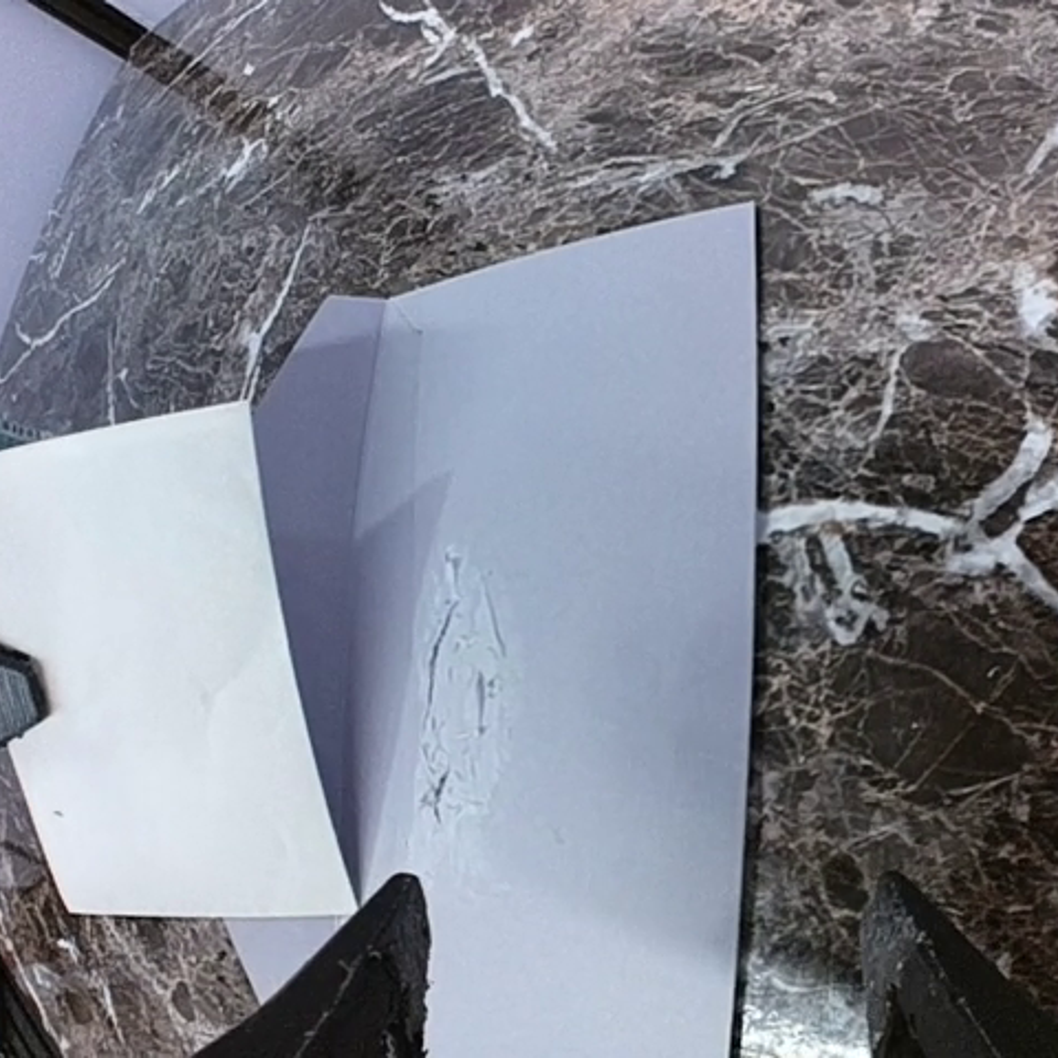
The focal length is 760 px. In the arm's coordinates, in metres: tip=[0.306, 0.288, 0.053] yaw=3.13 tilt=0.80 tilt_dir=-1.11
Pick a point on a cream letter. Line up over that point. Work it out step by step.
Cream letter: pixel (157, 662)
Where the gripper would land: (740, 861)
Error right in the image ≈ -0.125 m
Error up in the image ≈ 0.035 m
Image right, in the arm's axes = (cos(yaw), sin(yaw)) = (cos(3.13), sin(3.13)) = (-1.000, 0.012)
Image up, in the arm's axes = (-sin(yaw), cos(yaw)) = (-0.012, -1.000)
Move = error right · image right + error up · image up = -0.125 · (-1.000, 0.012) + 0.035 · (-0.012, -1.000) = (0.125, -0.037) m
New position = tip + move = (0.306, 0.288) + (0.125, -0.037) = (0.431, 0.251) m
Distance to move = √(0.125² + (-0.037)²) = 0.130 m
Lined up already (within 0.02 m)? 0.130 ≥ 0.02, so no
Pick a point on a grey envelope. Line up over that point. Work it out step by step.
Grey envelope: pixel (587, 552)
Where the gripper would land: (740, 861)
Error right in the image ≈ -0.032 m
Error up in the image ≈ 0.062 m
Image right, in the arm's axes = (cos(yaw), sin(yaw)) = (cos(3.13), sin(3.13)) = (-1.000, 0.012)
Image up, in the arm's axes = (-sin(yaw), cos(yaw)) = (-0.012, -1.000)
Move = error right · image right + error up · image up = -0.032 · (-1.000, 0.012) + 0.062 · (-0.012, -1.000) = (0.031, -0.062) m
New position = tip + move = (0.306, 0.288) + (0.031, -0.062) = (0.337, 0.226) m
Distance to move = √(0.031² + (-0.062)²) = 0.069 m
Lined up already (within 0.02 m)? 0.069 ≥ 0.02, so no
